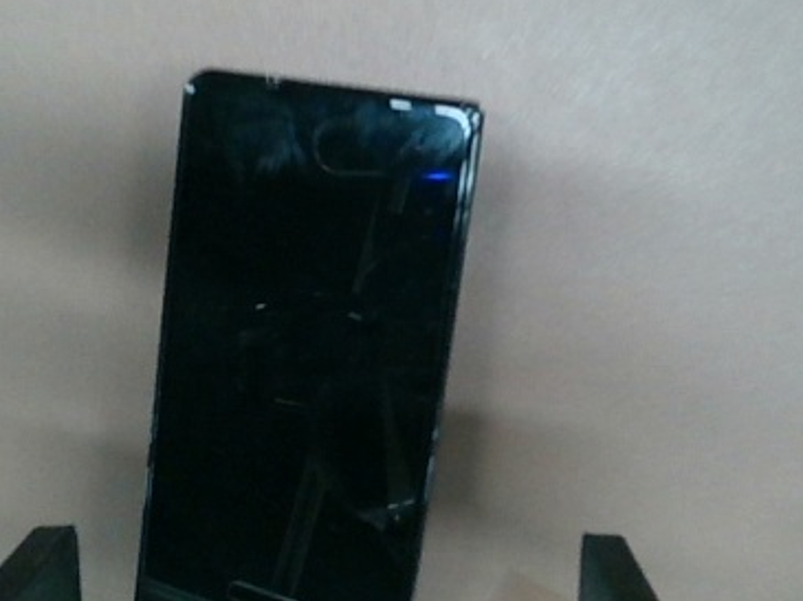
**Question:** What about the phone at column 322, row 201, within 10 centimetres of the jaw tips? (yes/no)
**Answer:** yes

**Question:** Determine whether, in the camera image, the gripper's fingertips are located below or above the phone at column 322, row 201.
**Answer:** below

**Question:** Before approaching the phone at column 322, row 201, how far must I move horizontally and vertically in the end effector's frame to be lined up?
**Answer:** left 0.4 centimetres, up 6.6 centimetres

